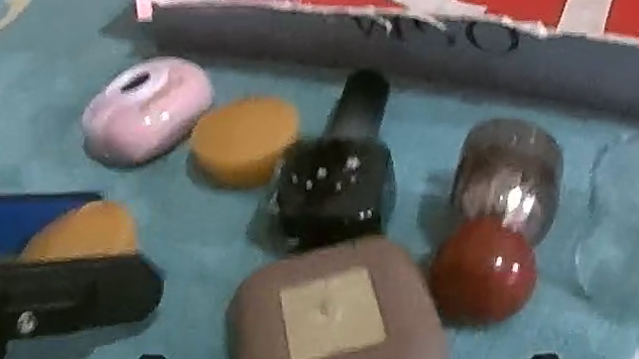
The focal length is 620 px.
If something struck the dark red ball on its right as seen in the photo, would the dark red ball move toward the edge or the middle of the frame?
the middle
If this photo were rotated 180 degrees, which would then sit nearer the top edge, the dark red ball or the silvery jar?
the dark red ball
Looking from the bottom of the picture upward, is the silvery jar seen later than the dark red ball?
yes
